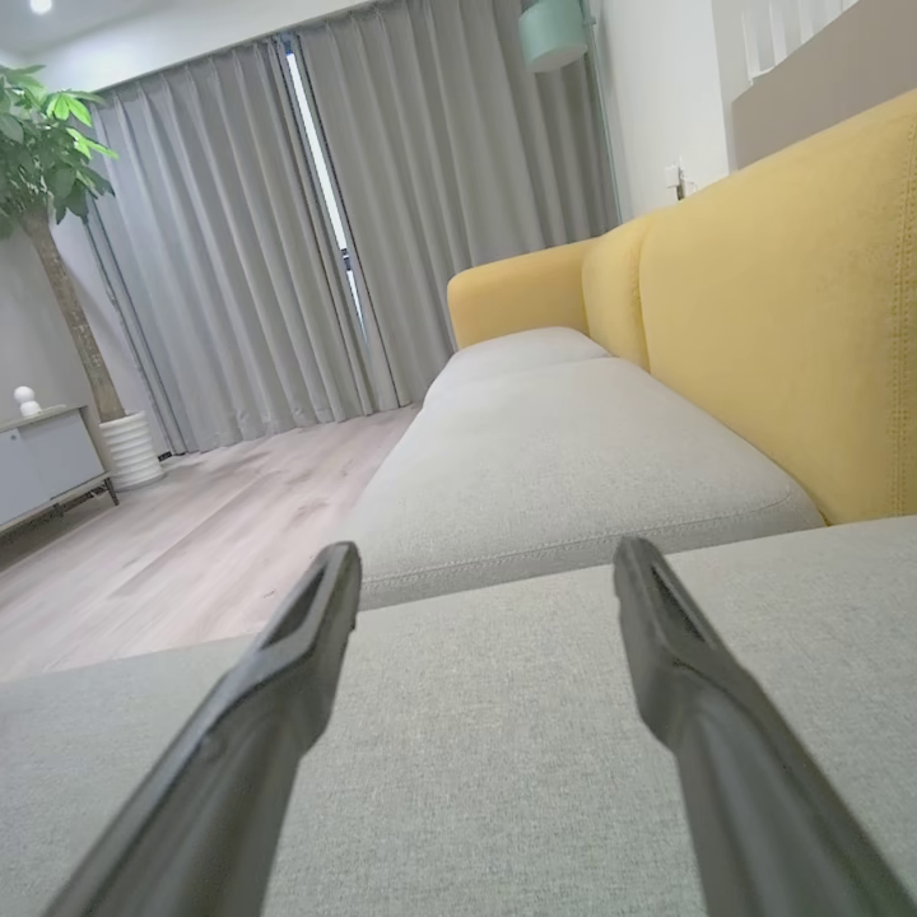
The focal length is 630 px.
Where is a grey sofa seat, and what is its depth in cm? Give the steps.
Location: (559, 456)
Endpoints: (355, 505), (736, 436)
Apparent size = √((736 - 355)² + (505 - 436)²) = 387 px
Actual size ≈ 49.6 cm
Distance = focal length × actual size / apparent size = 630 × 49.6 / 387 = 80.7 cm
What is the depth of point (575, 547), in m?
0.63
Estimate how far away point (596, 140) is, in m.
3.25
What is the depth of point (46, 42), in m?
3.15
